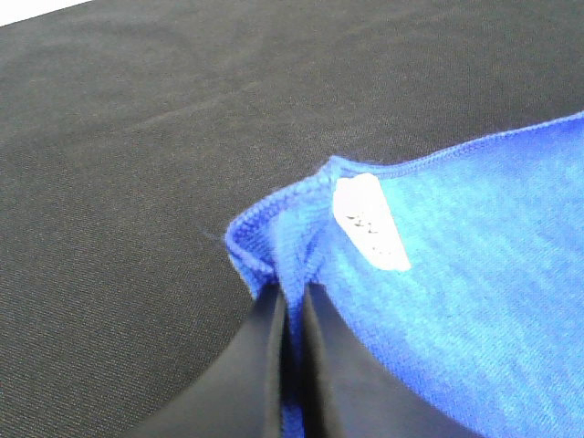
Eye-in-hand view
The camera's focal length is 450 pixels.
Compare the depth of the point at <441, 110> and the point at <162, 221>; which is closer to the camera?
(A) the point at <441, 110> (B) the point at <162, 221>
Answer:
(B) the point at <162, 221>
How far back from the lens is the point at <171, 379>?
(A) 29.6 cm (B) 12.9 cm (C) 19.5 cm (D) 8.5 cm
Answer:
(A) 29.6 cm
Compute the depth of the point at <334, 138> in camera coordinates.
(A) 42.9 cm (B) 23.2 cm (C) 79.5 cm (D) 147.3 cm
Answer:
(A) 42.9 cm
